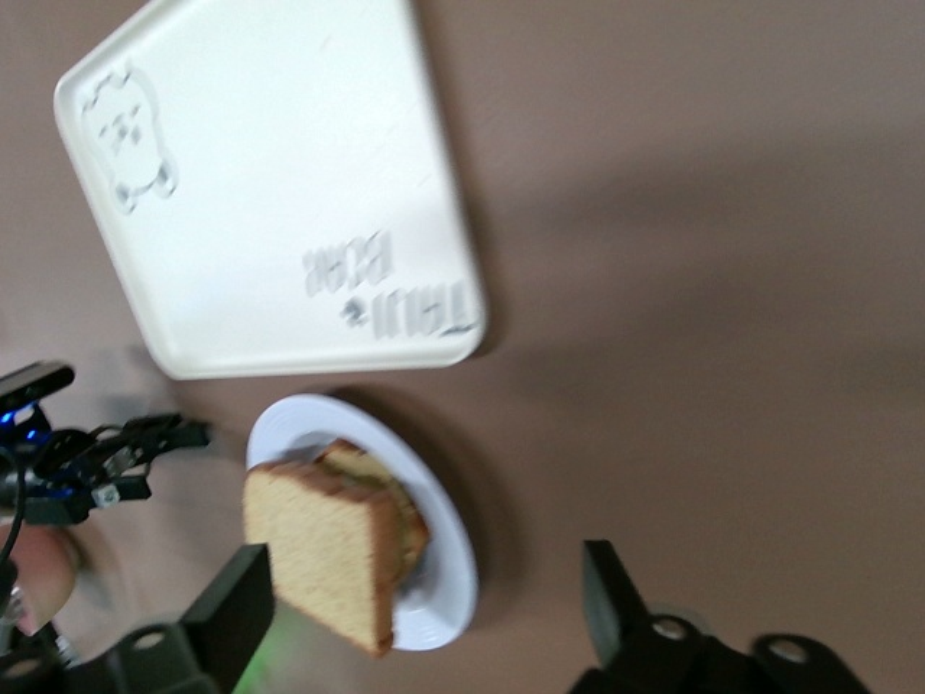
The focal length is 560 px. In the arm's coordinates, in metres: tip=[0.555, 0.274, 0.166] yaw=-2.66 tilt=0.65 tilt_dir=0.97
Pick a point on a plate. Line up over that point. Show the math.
Plate: pixel (435, 600)
Where the gripper would land: (619, 356)
Gap right in the image ≈ -0.105 m
Gap up in the image ≈ -0.207 m
Image right, in the arm's axes = (cos(yaw), sin(yaw)) = (cos(-2.66), sin(-2.66)) = (-0.886, -0.463)
Image up, in the arm's axes = (-sin(yaw), cos(yaw)) = (0.463, -0.886)
Move = gap right * image right + gap up * image up = -0.105 * (-0.886, -0.463) + (-0.207) * (0.463, -0.886) = (-0.003, 0.232) m
New position = tip + move = (0.555, 0.274) + (-0.003, 0.232) = (0.552, 0.506) m
Length of the move = sqrt((-0.003)^2 + 0.232^2) = 0.232 m
Lined up to begin with (within 0.02 m)? 0.232 >= 0.02, so no
